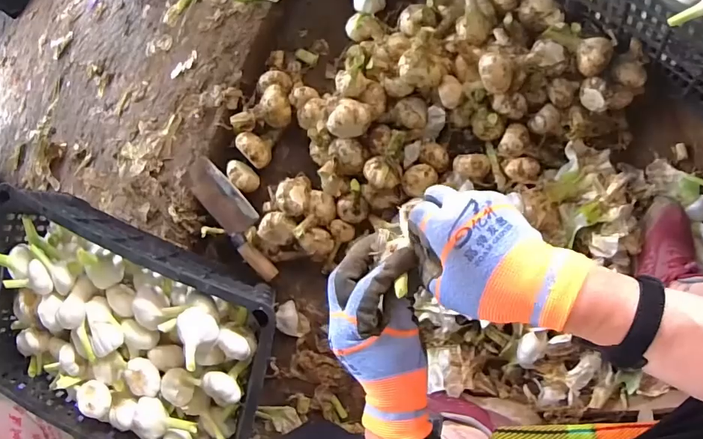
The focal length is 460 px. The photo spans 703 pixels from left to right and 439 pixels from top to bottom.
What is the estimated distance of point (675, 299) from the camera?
10.50 inches

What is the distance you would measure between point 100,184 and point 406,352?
0.746m

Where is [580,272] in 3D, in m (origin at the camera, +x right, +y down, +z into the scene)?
(0.153, 0.040, 0.287)

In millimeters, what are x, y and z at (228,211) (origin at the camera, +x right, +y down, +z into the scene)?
(-207, -8, 757)

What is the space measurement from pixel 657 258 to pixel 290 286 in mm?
567

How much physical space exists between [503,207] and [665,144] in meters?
0.477

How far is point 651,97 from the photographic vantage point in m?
0.592

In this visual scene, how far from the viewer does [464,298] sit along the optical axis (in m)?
0.311

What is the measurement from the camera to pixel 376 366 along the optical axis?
0.335 m

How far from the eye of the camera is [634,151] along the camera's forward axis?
61.6cm

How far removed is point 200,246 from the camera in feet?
2.576

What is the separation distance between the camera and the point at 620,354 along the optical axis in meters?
0.279

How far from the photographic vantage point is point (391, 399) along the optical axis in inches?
13.19

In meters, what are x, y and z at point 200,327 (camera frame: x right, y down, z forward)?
(-0.189, 0.133, 0.534)

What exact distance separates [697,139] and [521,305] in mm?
544

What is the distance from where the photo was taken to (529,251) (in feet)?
0.992
